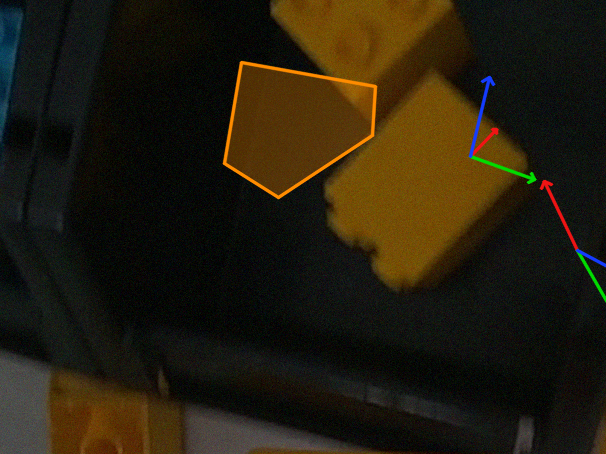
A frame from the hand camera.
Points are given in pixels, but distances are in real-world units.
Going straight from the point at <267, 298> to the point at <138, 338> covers five centimetres.
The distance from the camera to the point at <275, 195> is twenty-four centimetres.
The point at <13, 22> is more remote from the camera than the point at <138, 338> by five centimetres.
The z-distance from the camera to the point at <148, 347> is twenty centimetres.
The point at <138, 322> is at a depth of twenty centimetres.
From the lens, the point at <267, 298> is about twenty-four centimetres away.
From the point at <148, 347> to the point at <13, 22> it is eleven centimetres.
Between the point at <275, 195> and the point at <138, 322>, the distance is six centimetres.
